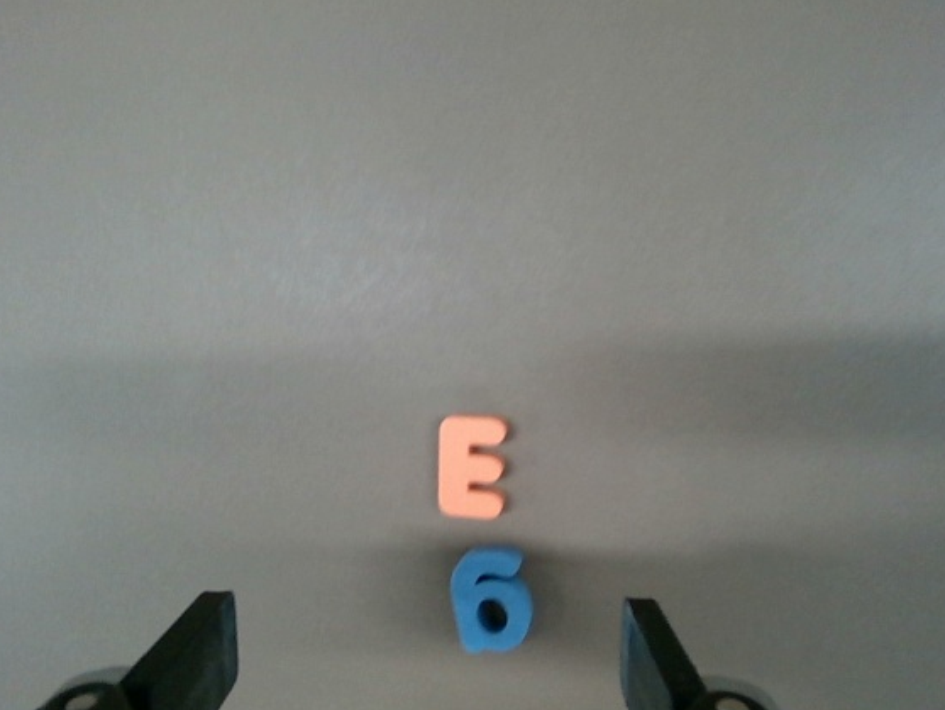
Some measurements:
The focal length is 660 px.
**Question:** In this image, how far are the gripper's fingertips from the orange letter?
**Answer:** Around 55 mm

